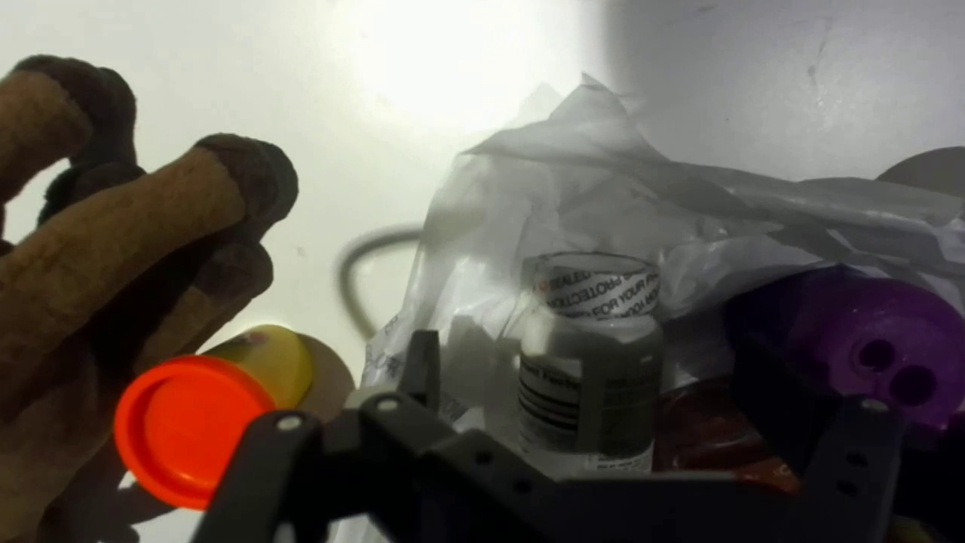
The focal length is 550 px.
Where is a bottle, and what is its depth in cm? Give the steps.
Position in the image: (591, 340)
Endpoints: (520, 362), (661, 367)
Size in pixels = sqrt((661 - 520)**2 + (367 - 362)**2) = 141 px
Actual size ~ 4.4 cm
Depth = focal length * actual size / size in pixels = 550 * 4.4 / 141 = 17.2 cm
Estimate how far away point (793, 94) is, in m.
0.185
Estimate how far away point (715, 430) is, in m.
0.180
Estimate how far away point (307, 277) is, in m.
0.216
